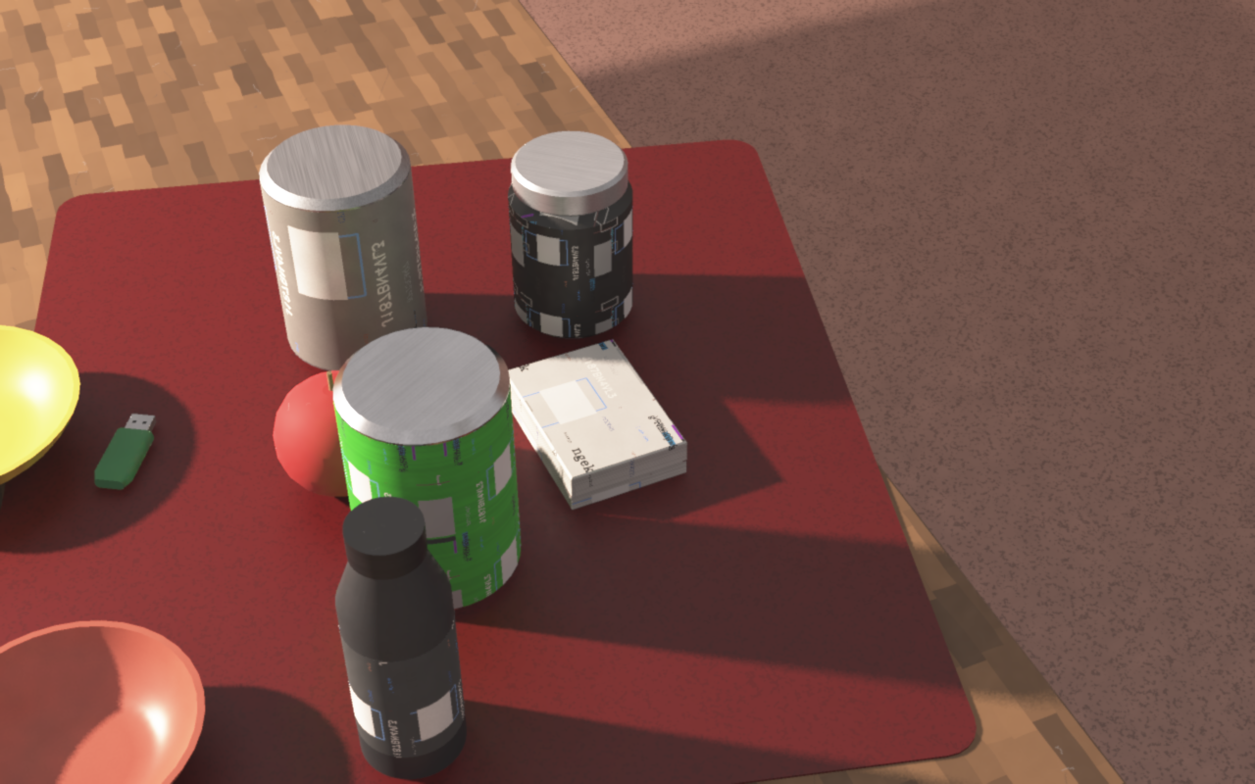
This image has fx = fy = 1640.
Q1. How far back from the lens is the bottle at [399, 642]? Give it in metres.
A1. 0.612

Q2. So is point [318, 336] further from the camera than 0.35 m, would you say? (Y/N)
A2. Y

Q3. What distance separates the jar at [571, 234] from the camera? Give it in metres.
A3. 0.827

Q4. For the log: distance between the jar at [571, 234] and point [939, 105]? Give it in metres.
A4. 1.803

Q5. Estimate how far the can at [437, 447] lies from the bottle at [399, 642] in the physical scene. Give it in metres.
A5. 0.089

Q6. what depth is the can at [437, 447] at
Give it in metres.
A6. 0.665

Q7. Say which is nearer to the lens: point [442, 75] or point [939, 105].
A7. point [442, 75]

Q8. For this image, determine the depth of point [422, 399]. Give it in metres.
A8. 0.677

